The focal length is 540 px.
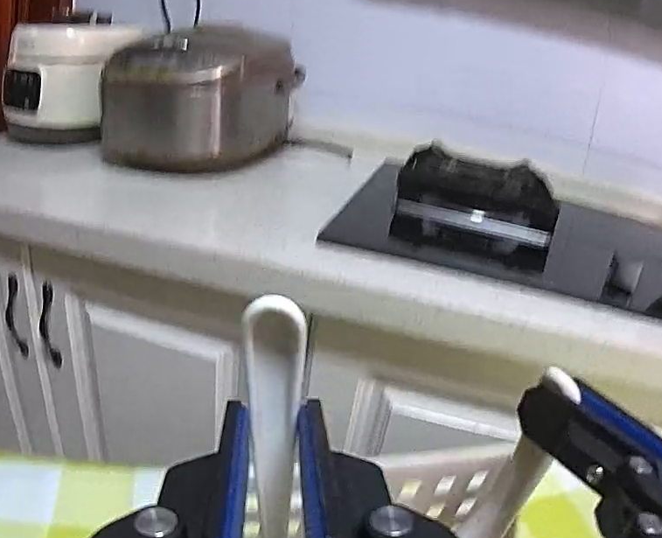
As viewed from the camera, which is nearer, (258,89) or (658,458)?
(658,458)

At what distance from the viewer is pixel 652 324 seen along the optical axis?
48.7 centimetres

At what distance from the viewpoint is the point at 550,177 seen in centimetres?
95.5

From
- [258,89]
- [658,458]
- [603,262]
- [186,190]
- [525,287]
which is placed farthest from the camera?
[258,89]

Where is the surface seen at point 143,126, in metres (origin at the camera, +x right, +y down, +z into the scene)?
(-0.263, -0.206, 0.719)

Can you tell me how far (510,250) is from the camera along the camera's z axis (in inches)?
24.14

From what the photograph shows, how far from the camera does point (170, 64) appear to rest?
0.689m

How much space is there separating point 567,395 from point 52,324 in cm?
67.3

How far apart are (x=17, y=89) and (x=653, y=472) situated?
1.015 metres

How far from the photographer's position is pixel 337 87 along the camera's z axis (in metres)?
1.022

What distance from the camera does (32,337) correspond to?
675mm

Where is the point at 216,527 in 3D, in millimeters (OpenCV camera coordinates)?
(-17, 41, 77)

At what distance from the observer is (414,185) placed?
26.83 inches

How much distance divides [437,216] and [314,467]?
60.1cm

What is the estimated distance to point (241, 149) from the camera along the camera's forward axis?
30.96 inches

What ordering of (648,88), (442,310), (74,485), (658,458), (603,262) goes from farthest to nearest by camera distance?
(648,88)
(603,262)
(442,310)
(74,485)
(658,458)

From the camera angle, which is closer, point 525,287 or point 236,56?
point 525,287

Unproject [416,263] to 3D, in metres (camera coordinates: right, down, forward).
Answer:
(0.088, -0.006, 0.550)

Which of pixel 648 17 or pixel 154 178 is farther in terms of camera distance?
pixel 648 17

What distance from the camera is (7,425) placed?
79.6 cm

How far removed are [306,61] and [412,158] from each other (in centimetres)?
40.5

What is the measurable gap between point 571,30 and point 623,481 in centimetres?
97.5

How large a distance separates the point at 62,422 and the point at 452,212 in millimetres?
651
